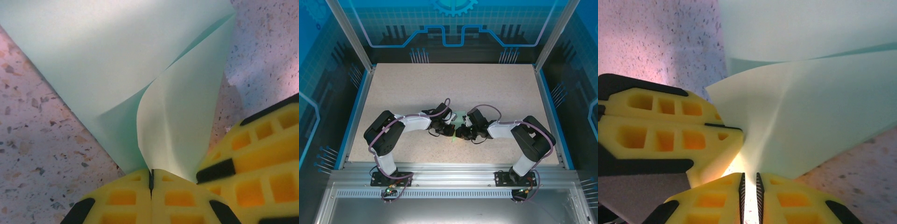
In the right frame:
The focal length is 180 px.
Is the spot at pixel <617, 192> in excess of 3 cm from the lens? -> Yes
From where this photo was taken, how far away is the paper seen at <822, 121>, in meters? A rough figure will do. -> About 0.07 m.
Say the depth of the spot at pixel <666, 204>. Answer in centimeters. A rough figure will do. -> Depth: 6 cm.
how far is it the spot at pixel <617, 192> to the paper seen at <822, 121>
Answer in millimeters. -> Best guess: 75 mm.
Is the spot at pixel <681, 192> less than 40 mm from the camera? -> No
